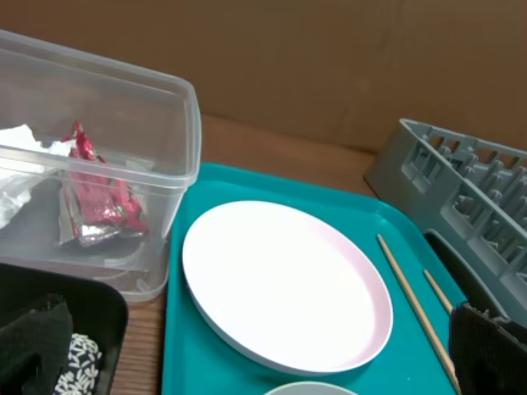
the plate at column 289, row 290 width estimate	181 mm
